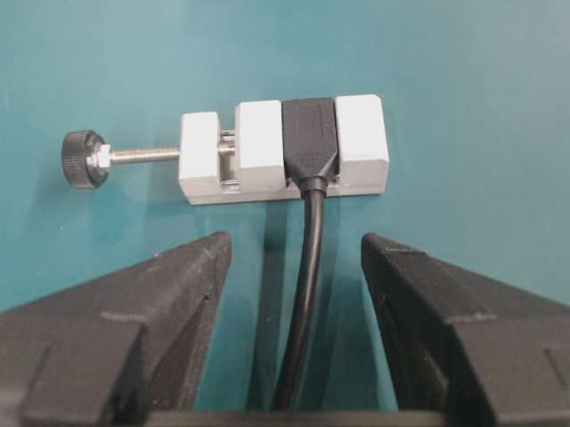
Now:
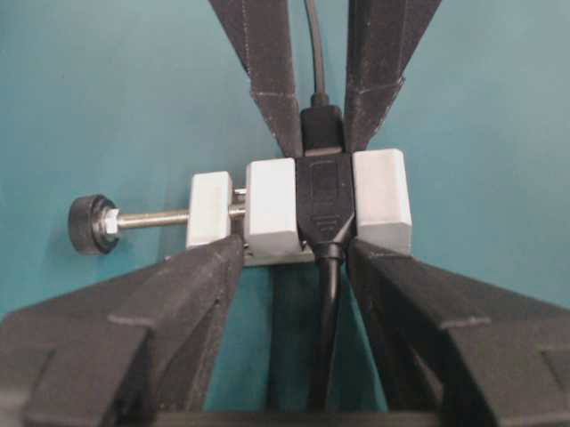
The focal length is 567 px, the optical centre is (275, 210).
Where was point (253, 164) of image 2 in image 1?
[241, 104]
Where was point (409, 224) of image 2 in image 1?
[387, 161]
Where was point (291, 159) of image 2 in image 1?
[278, 102]
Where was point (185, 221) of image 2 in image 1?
[176, 157]
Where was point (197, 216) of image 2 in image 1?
[187, 153]
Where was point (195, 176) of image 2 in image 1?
[185, 115]
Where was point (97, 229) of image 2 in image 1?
[90, 163]
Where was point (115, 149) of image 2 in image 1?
[106, 89]
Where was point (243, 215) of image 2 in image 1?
[233, 153]
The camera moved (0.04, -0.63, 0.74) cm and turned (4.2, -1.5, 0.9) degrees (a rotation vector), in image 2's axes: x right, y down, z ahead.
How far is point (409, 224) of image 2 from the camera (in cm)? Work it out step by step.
Match in image 1: (387, 161)
Lens distortion: small
With the camera's turn undone = (387, 161) rotated by (-4.2, 1.5, -0.9) degrees = (402, 201)
Parallax in y = 201 − 224 = -23 px
Pixels from centre = 201 − 210 = -9 px
Depth = (focal length × move down − pixels from centre × move ahead) / parallax = (567 × (-0.63) − (-9) × 0.74) / (-23) = (-357.21 − (-6.66)) / (-23) = -350.55 / (-23) = 15.2 cm
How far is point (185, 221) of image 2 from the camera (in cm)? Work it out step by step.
Match in image 1: (176, 157)
Lens distortion: small
With the camera's turn undone = (176, 157) rotated by (-4.2, 1.5, -0.9) degrees = (191, 200)
Parallax in y = 200 − 221 = -21 px
Pixels from centre = 200 − 210 = -10 px
Depth = (focal length × move down − pixels from centre × move ahead) / parallax = (567 × (-0.63) − (-10) × 0.74) / (-21) = (-357.21 − (-7.4)) / (-21) = -349.81 / (-21) = 16.7 cm
